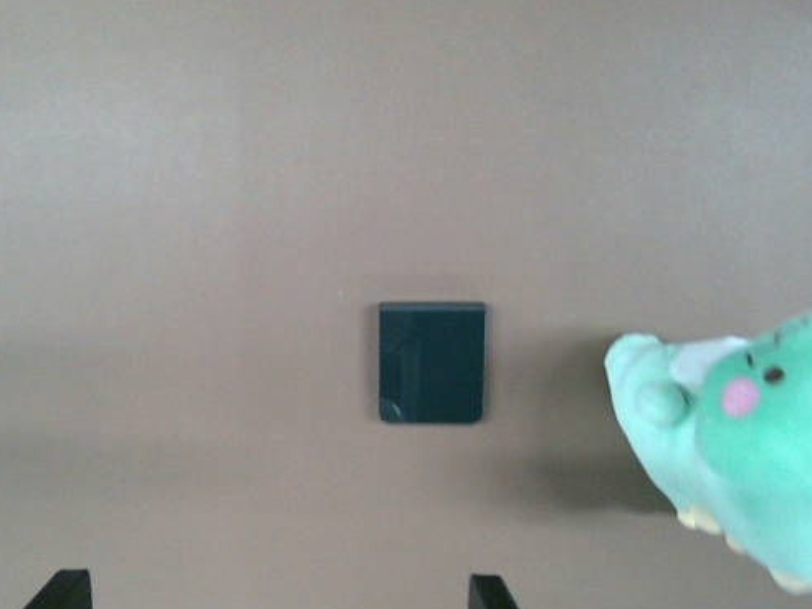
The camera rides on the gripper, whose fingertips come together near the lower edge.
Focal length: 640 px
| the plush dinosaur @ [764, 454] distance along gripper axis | 10.7 centimeters. |
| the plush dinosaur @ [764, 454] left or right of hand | Right. |
